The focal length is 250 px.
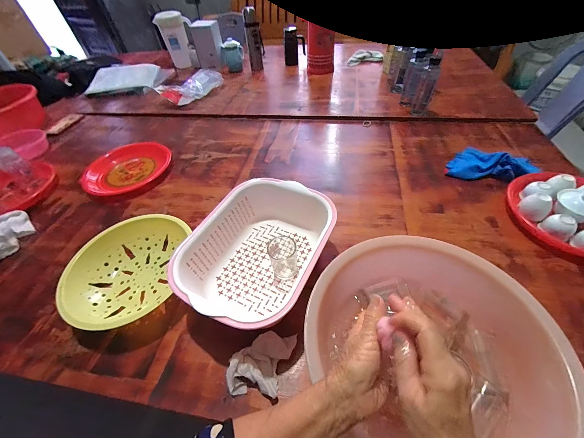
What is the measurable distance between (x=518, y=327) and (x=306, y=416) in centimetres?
33.2

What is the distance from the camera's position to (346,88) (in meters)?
1.064

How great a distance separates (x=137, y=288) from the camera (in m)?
0.531

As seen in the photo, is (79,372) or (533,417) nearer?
(533,417)

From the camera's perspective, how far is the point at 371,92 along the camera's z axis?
1050 millimetres

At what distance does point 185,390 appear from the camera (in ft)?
1.320

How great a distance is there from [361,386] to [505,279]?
29.3 cm

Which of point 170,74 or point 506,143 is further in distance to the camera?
point 170,74

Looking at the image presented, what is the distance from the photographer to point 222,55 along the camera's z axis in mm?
1333

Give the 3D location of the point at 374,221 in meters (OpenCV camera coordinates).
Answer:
(0.200, 0.005, 0.603)

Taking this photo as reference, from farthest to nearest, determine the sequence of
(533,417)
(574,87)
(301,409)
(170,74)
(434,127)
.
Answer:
(170,74), (574,87), (434,127), (533,417), (301,409)

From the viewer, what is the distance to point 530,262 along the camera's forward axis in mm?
498

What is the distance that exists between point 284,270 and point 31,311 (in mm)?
523

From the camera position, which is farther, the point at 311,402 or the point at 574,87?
the point at 574,87

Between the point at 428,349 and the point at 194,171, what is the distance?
752 millimetres

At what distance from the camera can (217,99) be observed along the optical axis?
1097 mm

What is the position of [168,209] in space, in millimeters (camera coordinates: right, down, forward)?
(-335, -25, 676)

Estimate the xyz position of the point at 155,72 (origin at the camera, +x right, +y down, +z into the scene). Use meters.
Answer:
(-0.706, -0.759, 1.284)

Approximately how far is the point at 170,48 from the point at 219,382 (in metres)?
1.610

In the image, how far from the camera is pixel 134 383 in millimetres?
411

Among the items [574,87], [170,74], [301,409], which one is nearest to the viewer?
[301,409]

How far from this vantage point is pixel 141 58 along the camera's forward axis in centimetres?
152.2

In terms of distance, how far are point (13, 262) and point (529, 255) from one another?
1166mm
